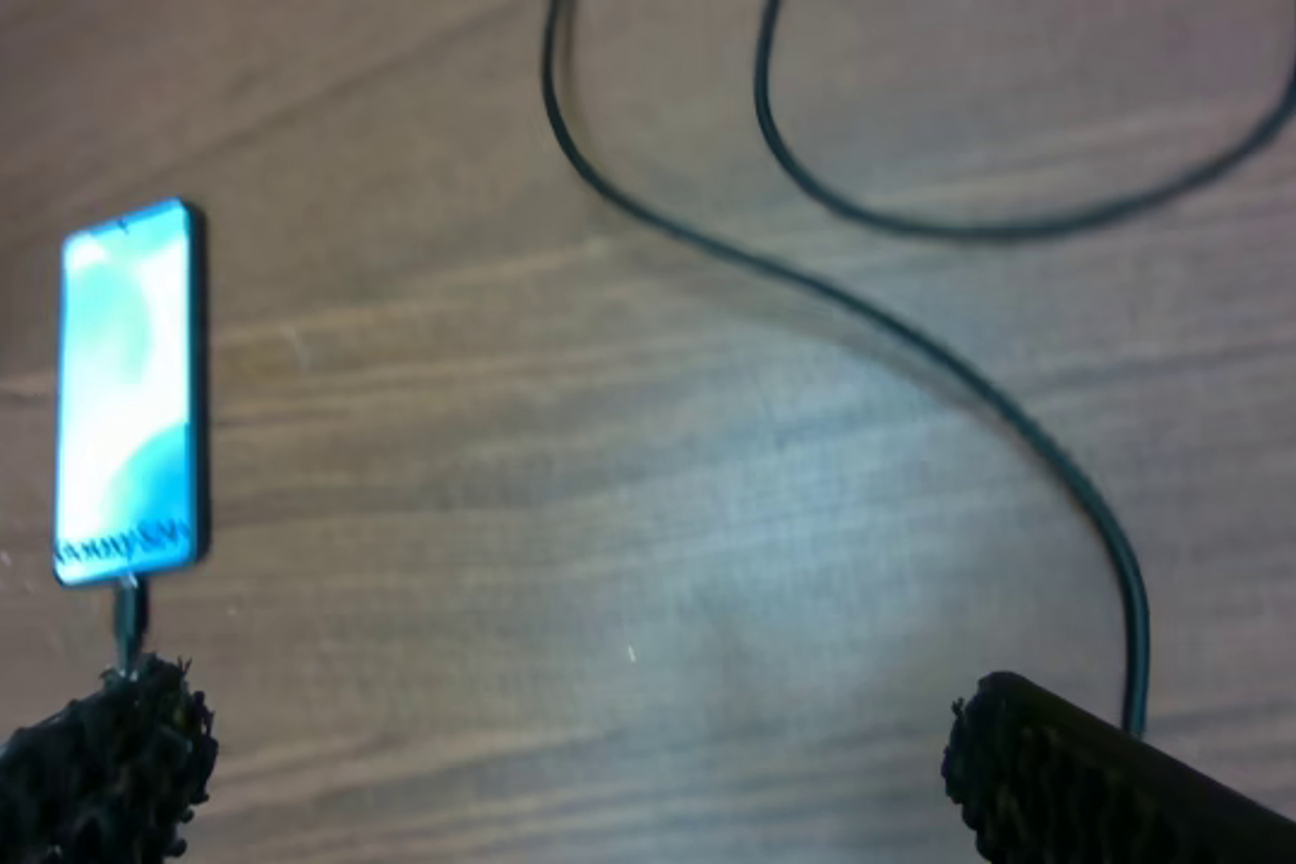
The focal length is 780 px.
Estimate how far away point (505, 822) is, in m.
0.248
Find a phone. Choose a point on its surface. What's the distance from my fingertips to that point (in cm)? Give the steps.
Where the fingertips would meet: at (593, 714), depth ~ 9.5 cm
Phone: at (130, 500), depth ~ 31.4 cm
Forward = object depth - fingertip depth = 31.4 - 9.5 = 21.9 cm
Right of the fingertips ~ -18.8 cm
Down from the fingertips ~ -0.6 cm
Total distance = sqrt(forward**2 + right**2 + down**2) = sqrt(21.9**2 + (-18.8)**2 + (-0.6)**2) = 28.9 cm
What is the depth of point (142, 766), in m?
0.085
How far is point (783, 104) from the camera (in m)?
0.263
